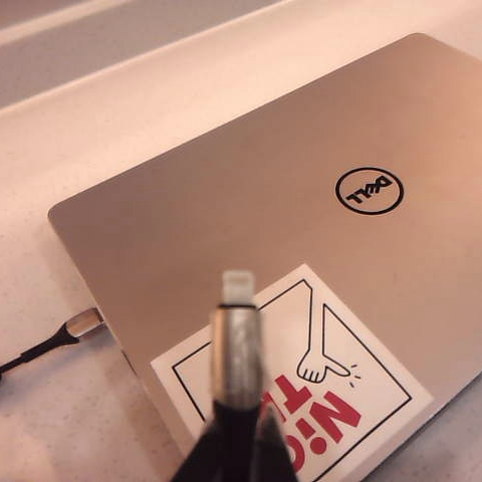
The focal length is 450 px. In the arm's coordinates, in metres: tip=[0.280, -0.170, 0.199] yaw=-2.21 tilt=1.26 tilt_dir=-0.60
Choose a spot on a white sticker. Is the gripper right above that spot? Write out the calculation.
White sticker: pixel (343, 396)
Going straight down, the gripper lands: below the picture
Offset right in the picture ≈ 0.024 m
Offset up in the picture ≈ 0.049 m
Picture right, in the arm's axes = (cos(yaw), sin(yaw)) = (cos(-2.21), sin(-2.21)) = (-0.597, -0.803)
Picture up, in the arm's axes = (-sin(yaw), cos(yaw)) = (0.803, -0.597)
Move = offset right × picture right + offset up × picture up = 0.024 × (-0.597, -0.803) + 0.049 × (0.803, -0.597) = (0.025, -0.049) m
Target = tip + move = (0.280, -0.170) + (0.025, -0.049) = (0.305, -0.219) m
Length of the move = √(0.025² + (-0.049)²) = 0.055 m
Lined up (within 0.02 m)? 0.055 ≥ 0.02, so no
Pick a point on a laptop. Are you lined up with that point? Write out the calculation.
Laptop: pixel (397, 196)
Going straight down, the gripper lands: below the picture
Offset right in the picture ≈ 0.062 m
Offset up in the picture ≈ 0.166 m
Picture right, in the arm's axes = (cos(yaw), sin(yaw)) = (cos(-2.21), sin(-2.21)) = (-0.597, -0.803)
Picture up, in the arm's axes = (-sin(yaw), cos(yaw)) = (0.803, -0.597)
Move = offset right × picture right + offset up × picture up = 0.062 × (-0.597, -0.803) + 0.166 × (0.803, -0.597) = (0.096, -0.149) m
Target = tip + move = (0.280, -0.170) + (0.096, -0.149) = (0.376, -0.319) m
Length of the move = √(0.096² + (-0.149)²) = 0.177 m
Lined up (within 0.02 m)? 0.177 ≥ 0.02, so no
